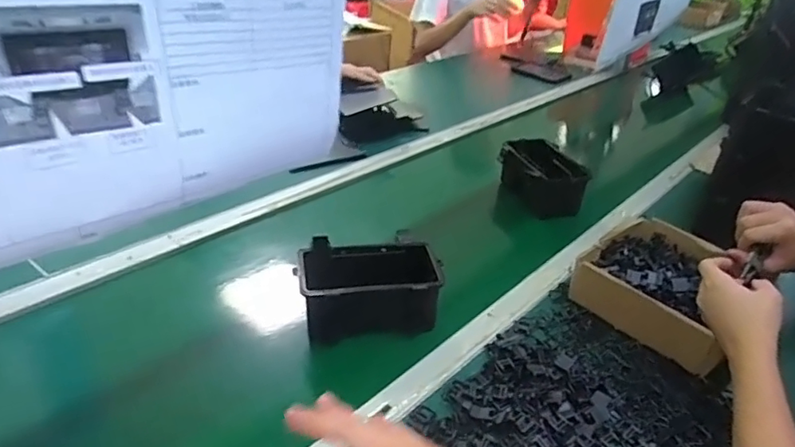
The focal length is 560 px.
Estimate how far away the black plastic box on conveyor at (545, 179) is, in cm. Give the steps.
Edge pixels: (500, 178), (590, 178)
True size: about 16.3 cm
Size in pixels = 590 - 500 = 90 px
Depth = focal length * true size / size in pixels = 560 * 16.3 / 90 = 101.4 cm
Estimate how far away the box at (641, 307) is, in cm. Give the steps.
Edge pixels: (573, 267), (724, 356)
True size: about 25.2 cm
Size in pixels = sqrt((724 - 573)^2 + (356 - 267)^2) = 175 px
Depth = focal length * true size / size in pixels = 560 * 25.2 / 175 = 80.6 cm
